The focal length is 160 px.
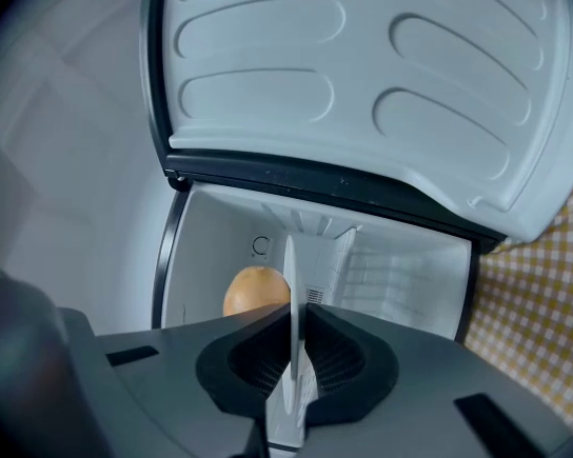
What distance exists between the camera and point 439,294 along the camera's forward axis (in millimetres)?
181

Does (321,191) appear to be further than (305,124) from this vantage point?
Yes

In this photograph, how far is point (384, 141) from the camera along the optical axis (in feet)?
0.33

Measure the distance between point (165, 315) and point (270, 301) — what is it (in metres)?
0.20

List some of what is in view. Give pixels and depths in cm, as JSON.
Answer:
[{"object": "orange food", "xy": [252, 290], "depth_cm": 11.8}]

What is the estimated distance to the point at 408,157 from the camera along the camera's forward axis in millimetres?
100

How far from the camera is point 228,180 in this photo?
170mm

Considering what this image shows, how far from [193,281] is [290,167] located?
23.7 centimetres

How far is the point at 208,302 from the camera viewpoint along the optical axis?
0.923 ft

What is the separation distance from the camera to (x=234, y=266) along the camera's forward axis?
358 mm

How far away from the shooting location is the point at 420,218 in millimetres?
139

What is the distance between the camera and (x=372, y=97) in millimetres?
83

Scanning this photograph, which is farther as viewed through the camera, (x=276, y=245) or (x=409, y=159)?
(x=276, y=245)

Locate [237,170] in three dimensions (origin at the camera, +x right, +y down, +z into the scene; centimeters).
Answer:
(-4.8, -5.7, 14.8)

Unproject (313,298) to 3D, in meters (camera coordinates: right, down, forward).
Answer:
(0.064, 0.170, 0.367)

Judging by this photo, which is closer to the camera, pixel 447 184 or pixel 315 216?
pixel 447 184

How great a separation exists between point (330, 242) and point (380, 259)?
13.5 cm

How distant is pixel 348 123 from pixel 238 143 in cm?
9.4
